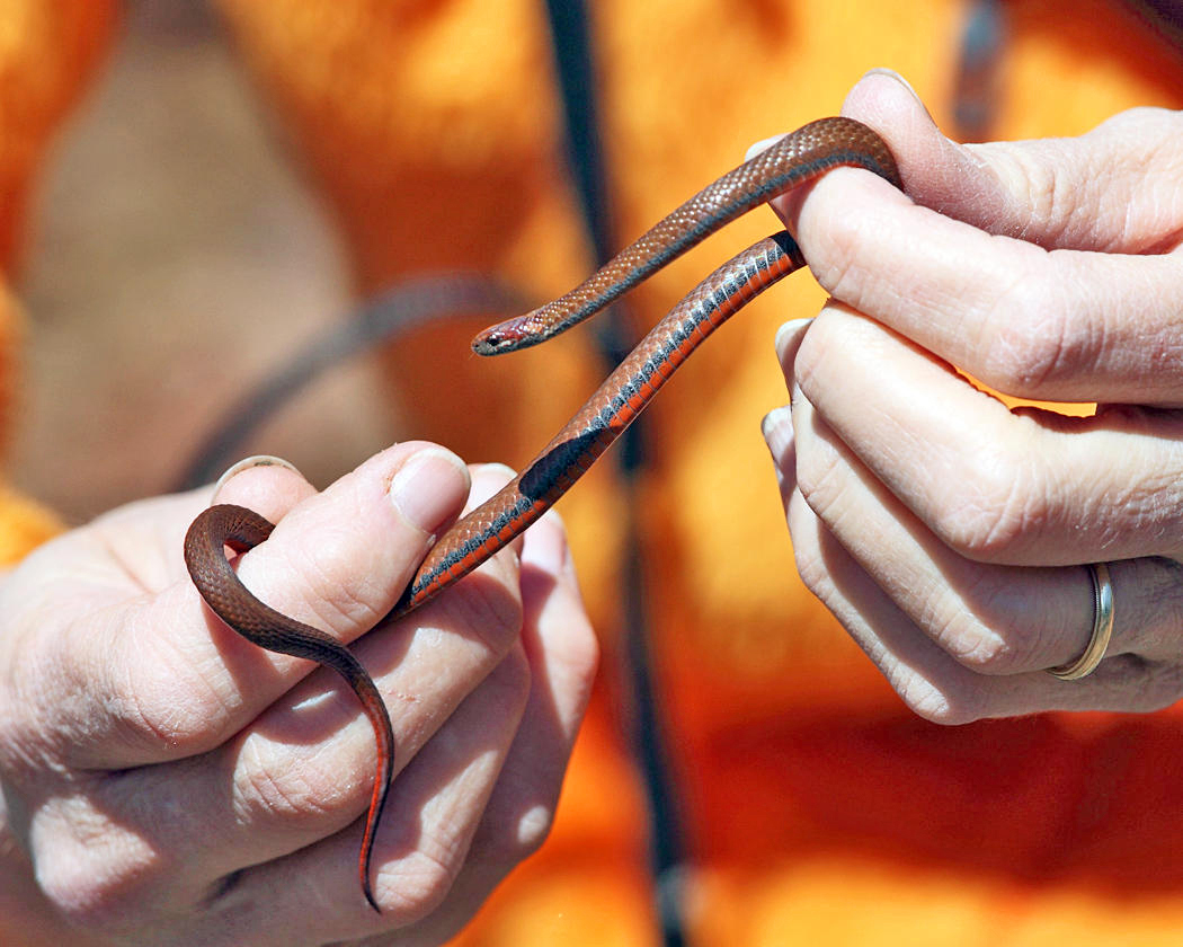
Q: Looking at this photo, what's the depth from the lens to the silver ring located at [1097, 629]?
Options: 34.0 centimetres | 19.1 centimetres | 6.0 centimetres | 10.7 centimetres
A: 19.1 centimetres
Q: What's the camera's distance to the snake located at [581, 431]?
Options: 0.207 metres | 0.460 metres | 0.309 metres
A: 0.207 metres
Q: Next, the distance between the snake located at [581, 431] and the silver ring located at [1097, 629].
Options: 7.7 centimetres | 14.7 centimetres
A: 7.7 centimetres
